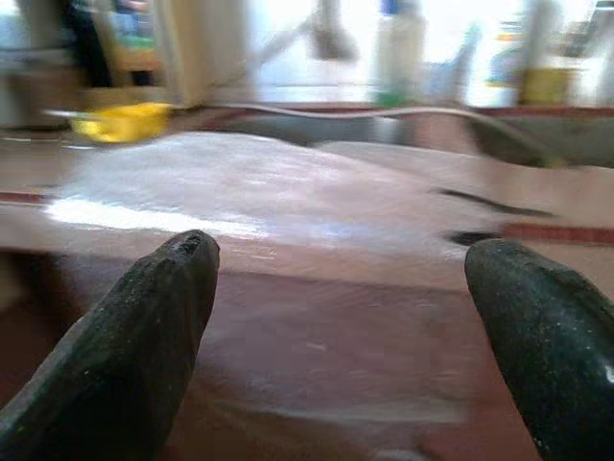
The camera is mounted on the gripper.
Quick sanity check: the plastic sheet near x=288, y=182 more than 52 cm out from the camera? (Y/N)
N

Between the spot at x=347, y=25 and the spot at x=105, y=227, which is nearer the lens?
spot at x=105, y=227

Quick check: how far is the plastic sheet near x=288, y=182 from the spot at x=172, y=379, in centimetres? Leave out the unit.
32.2

